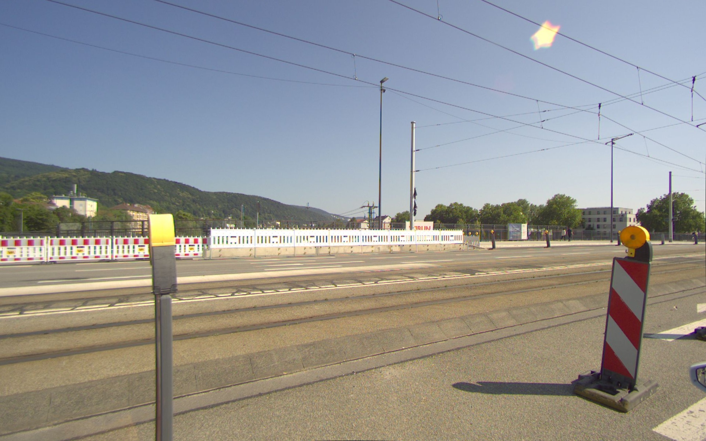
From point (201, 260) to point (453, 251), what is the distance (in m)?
13.9

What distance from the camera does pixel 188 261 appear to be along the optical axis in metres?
15.0

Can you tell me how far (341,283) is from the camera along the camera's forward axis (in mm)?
7861

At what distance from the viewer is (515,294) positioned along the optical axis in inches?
267

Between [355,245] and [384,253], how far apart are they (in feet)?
8.39

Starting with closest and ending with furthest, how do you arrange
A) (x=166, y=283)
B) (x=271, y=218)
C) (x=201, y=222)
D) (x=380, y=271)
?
1. (x=166, y=283)
2. (x=380, y=271)
3. (x=201, y=222)
4. (x=271, y=218)

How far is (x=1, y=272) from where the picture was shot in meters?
11.1

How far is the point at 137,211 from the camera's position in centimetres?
127

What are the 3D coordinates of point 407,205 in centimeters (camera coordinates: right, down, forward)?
(416, -133, 2892)

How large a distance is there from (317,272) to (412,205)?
66.1ft

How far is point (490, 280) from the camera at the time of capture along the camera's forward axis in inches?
334

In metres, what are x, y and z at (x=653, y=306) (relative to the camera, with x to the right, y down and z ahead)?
(5.54, 1.49, 6.73)

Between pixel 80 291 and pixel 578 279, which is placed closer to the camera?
pixel 80 291

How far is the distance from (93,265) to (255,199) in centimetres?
1006

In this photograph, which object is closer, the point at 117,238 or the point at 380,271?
the point at 380,271

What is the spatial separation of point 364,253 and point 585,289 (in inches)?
545

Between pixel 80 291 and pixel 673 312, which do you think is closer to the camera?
pixel 673 312

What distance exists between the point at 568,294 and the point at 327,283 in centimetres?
466

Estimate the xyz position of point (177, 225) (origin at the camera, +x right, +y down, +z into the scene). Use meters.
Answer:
(-12.15, 0.13, 24.65)

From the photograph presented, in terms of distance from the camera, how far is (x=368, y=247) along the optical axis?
73.6ft

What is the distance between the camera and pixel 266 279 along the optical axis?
8.35 m

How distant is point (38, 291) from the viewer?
6779 millimetres

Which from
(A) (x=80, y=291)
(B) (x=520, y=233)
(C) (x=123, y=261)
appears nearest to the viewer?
(A) (x=80, y=291)
